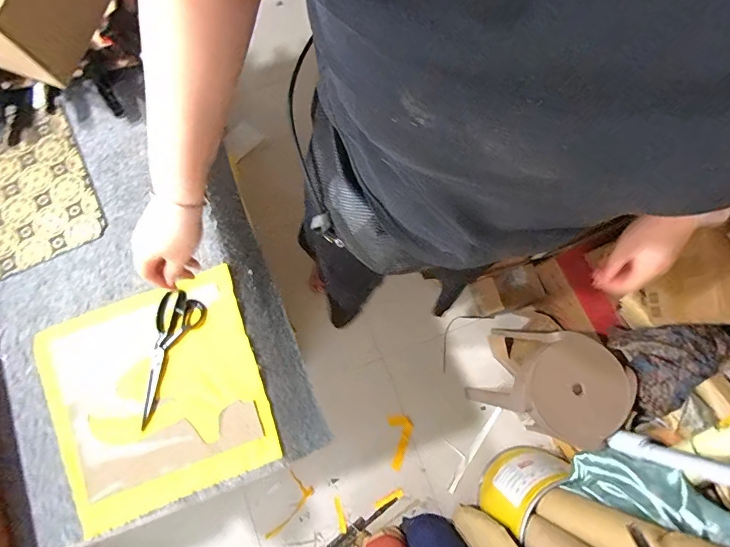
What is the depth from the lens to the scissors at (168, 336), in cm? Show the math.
Opposite edges: (207, 308), (141, 430)
Actual span across the line of sight ≈ 24.8 cm
Apparent span = √((207 − 141)² + (430 − 308)²) = 139 px
Focal length ≈ 400 px
Depth = focal length × actual span / apparent span = 400 × 24.8 / 139 = 71.4 cm
